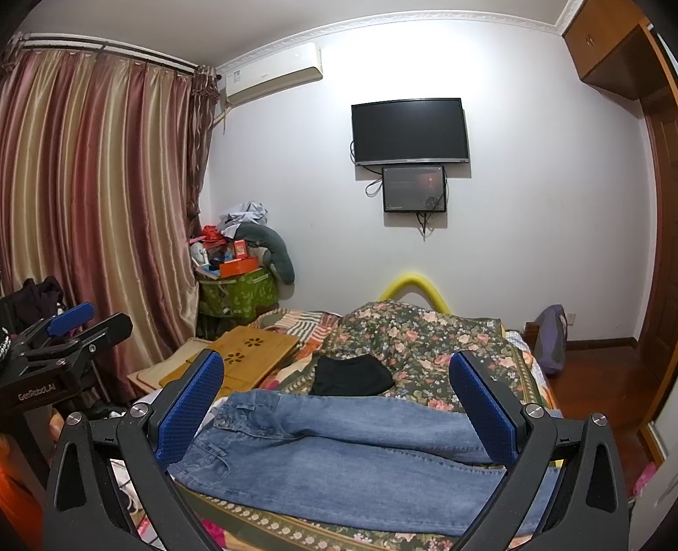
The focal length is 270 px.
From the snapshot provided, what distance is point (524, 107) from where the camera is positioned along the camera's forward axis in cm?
118.5

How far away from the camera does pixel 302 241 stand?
1951 mm

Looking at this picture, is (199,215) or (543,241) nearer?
(543,241)

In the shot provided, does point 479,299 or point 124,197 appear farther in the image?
point 479,299

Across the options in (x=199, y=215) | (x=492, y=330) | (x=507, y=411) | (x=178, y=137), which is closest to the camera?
(x=507, y=411)

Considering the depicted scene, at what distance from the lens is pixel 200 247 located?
1881 millimetres

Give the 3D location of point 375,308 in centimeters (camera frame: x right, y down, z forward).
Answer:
(14.5, 13.2, 107.6)

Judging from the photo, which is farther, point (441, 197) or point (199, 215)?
point (199, 215)

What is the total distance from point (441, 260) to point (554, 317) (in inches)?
34.30

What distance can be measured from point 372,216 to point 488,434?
5.707 ft

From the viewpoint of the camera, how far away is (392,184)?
158.0 centimetres

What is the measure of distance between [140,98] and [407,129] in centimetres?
187.2

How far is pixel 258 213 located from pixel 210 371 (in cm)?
196.9

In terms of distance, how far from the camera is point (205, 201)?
2109 millimetres

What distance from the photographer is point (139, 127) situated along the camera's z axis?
1247 mm

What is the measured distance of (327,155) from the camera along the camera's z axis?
1.73m

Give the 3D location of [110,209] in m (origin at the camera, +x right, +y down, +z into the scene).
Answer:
(-1.379, -0.404, 1.150)

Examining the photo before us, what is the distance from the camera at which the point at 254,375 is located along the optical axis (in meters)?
0.82

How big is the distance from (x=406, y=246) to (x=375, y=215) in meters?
0.29

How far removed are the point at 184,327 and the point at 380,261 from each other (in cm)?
144.2

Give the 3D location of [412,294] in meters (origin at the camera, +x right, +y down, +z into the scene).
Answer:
(0.497, 0.129, 1.769)

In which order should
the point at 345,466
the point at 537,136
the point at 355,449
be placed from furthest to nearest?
the point at 537,136 > the point at 355,449 > the point at 345,466

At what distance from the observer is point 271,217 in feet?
6.52
